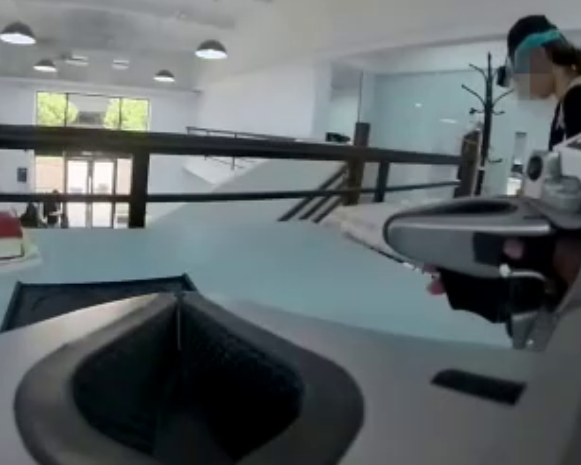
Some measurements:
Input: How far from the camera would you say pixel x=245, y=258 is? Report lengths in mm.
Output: Close to 726 mm.
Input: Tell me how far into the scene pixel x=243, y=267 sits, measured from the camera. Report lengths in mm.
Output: I'd say 672 mm.
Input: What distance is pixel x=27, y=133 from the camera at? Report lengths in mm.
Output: Somewhere near 548 mm.
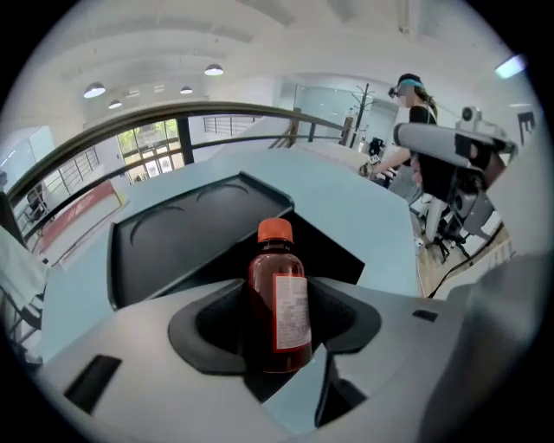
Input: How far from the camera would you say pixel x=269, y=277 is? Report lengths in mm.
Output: Close to 96 mm.
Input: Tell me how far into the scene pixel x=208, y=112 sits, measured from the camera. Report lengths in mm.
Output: I'd say 523 mm.
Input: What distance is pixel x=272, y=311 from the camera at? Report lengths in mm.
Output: Somewhere near 86 mm.
